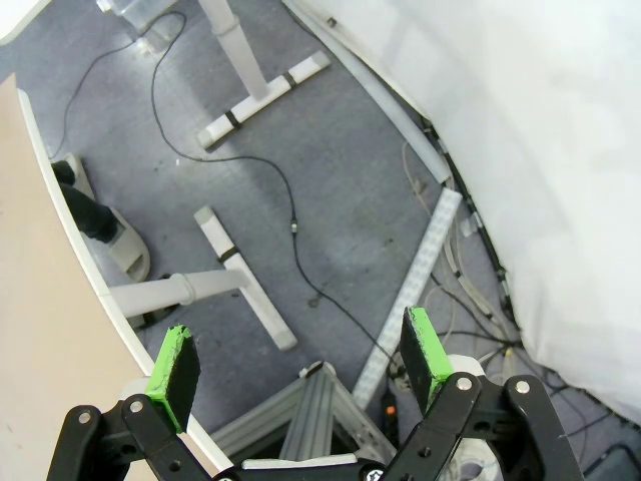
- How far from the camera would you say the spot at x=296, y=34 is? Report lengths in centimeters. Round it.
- It's 120 cm away.
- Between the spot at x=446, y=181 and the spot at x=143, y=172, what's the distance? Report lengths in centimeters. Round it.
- Looks like 107 cm.
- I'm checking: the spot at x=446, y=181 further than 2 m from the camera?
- No.
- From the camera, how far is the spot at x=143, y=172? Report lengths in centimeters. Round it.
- About 122 cm from the camera.
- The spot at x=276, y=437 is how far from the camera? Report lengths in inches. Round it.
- Estimated at 39 in.
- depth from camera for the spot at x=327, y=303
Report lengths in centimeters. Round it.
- 113 cm.
